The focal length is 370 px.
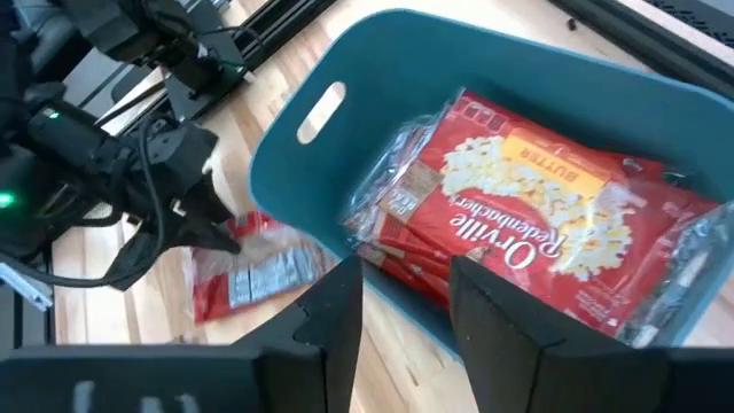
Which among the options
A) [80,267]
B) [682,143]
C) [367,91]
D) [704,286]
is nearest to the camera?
[704,286]

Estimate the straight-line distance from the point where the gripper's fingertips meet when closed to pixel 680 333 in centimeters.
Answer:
12.4

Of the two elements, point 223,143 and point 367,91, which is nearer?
point 367,91

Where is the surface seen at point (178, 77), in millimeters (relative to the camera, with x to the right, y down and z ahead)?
(-253, -174, 492)

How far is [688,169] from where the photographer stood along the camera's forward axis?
0.208 meters

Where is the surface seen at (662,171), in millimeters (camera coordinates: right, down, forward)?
(173, -22, 217)

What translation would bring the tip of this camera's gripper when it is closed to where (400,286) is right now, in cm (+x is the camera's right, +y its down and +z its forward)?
(1.5, 4.2, 18.1)

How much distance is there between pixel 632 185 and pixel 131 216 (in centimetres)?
39.0

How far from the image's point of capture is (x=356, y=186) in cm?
37.2

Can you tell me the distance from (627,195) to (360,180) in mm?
230

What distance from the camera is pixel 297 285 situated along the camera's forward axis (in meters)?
0.369

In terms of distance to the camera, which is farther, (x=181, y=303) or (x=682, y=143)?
(x=181, y=303)

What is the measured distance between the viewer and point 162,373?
0.117 feet

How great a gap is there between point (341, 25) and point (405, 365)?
1.367 feet

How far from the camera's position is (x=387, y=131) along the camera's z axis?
0.368m

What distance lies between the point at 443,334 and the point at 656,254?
0.426 feet

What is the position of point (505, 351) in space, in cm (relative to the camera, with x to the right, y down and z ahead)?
(2.6, 2.7, 7.0)

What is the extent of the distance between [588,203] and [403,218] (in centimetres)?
10.9

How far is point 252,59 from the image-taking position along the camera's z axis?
1.686 ft

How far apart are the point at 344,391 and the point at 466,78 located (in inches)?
10.52

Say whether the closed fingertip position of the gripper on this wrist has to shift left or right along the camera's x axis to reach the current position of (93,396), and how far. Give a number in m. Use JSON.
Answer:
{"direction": "left", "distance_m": 0.038}

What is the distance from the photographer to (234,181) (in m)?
0.465

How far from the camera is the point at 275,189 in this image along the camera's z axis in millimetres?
301

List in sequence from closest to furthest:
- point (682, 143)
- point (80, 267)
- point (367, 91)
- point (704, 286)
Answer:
1. point (704, 286)
2. point (682, 143)
3. point (367, 91)
4. point (80, 267)

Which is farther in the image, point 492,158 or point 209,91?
point 209,91

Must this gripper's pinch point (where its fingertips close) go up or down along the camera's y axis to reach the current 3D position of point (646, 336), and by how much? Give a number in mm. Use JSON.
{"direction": "down", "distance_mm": 41}

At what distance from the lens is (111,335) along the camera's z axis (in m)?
0.458
